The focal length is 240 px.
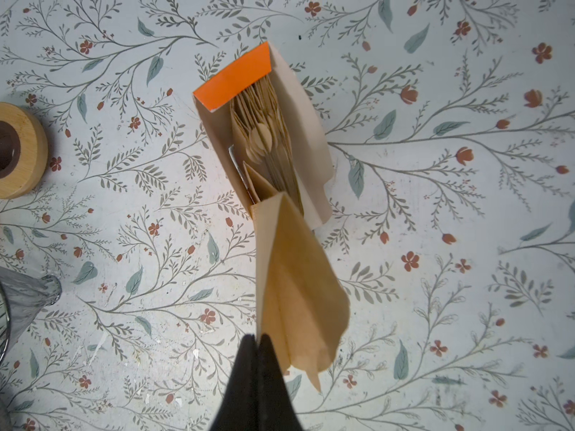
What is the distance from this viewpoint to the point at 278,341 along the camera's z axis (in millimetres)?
122

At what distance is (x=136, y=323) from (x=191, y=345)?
66 millimetres

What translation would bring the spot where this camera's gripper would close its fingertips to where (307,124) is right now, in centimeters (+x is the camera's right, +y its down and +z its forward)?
(2.5, -10.2, 5.9)

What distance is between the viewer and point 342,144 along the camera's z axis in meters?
0.251

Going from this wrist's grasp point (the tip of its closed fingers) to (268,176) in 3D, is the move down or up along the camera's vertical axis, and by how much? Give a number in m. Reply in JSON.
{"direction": "up", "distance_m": 0.074}

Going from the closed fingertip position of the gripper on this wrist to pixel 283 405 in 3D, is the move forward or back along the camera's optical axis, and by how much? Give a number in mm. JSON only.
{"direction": "back", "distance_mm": 32}

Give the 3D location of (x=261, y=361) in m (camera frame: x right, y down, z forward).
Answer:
(-0.009, 0.044, 0.078)

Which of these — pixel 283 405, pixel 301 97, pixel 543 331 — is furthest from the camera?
pixel 543 331

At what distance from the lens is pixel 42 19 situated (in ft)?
0.820

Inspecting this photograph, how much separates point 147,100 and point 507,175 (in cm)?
36.8

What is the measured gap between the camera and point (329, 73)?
9.86 inches

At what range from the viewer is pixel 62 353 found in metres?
0.251

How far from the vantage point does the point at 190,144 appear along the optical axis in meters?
0.251

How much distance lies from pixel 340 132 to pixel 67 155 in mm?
308

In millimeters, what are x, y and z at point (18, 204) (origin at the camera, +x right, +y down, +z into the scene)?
(-321, -12, 250)

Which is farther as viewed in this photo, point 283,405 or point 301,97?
point 301,97

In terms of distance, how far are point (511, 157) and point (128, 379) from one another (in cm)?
44.0

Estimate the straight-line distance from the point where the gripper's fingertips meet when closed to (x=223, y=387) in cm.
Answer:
20.5

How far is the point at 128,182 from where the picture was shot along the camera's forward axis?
251 millimetres

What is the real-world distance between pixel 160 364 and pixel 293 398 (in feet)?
0.473

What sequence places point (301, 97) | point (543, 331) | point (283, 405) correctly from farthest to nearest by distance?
point (543, 331)
point (301, 97)
point (283, 405)

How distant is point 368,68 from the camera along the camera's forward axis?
0.251m

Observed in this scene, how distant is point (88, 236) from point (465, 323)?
15.63 inches

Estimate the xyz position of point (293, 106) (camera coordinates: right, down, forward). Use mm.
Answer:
(2, -64, 150)

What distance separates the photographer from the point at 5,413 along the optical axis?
239 millimetres

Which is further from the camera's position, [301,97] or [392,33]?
[392,33]

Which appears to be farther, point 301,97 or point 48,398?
point 48,398
